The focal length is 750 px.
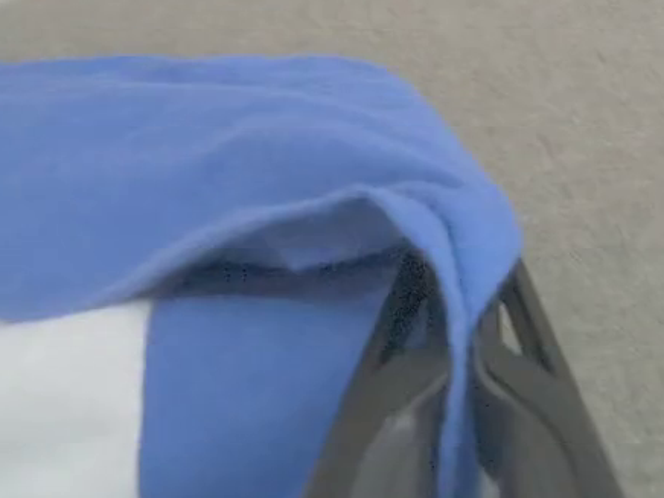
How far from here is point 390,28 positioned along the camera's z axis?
0.27 m

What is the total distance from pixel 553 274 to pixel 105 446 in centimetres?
12.1

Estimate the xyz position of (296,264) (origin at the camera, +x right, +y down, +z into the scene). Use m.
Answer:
(-0.008, 0.003, 0.184)

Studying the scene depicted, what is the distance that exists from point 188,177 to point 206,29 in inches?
4.60

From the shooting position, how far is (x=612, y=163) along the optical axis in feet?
0.71

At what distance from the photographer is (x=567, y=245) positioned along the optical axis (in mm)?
207

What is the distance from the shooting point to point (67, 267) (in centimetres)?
21.3

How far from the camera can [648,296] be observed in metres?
0.19

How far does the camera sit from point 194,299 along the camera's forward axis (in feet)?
0.64

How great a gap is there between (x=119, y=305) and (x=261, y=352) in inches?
1.73

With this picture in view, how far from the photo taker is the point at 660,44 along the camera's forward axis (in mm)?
236

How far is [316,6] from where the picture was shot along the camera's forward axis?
0.29 m

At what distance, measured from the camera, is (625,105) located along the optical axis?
0.743 ft

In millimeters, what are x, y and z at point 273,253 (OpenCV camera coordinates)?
(-14, 1, 186)

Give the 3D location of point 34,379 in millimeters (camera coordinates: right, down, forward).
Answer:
(-71, 31, 195)

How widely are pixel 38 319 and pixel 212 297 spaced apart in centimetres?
5.0

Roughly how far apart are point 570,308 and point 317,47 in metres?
0.14

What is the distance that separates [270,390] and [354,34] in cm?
15.0
